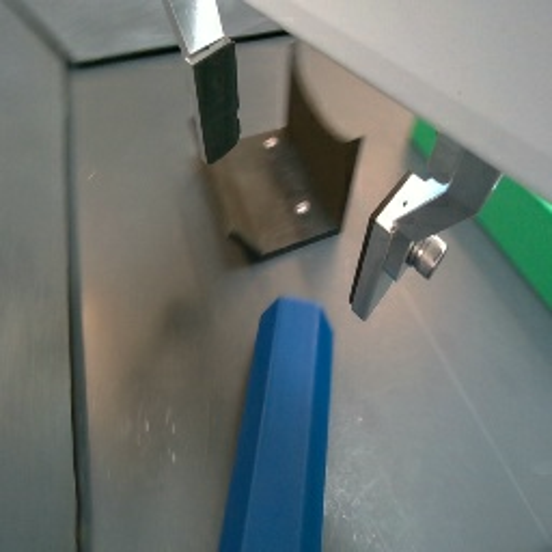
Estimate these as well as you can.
- camera depth of the fixture at (281, 184): 0.318 m
- distance from camera to the spot at pixel (408, 76): 0.066 m
- the spot at pixel (190, 529)-the spot at pixel (221, 95) closer to camera: the spot at pixel (221, 95)
- viewer distance to the spot at pixel (70, 184): 0.316 m
- the spot at pixel (507, 430) camera range: 0.223 m
- estimated 3D distance, the fixture at (281, 184) to the spot at pixel (221, 95): 0.159 m
- 3D dist the spot at pixel (451, 367) to the spot at pixel (507, 430): 0.043 m
- Euclidean the spot at pixel (190, 529)–the spot at pixel (70, 184): 0.259 m
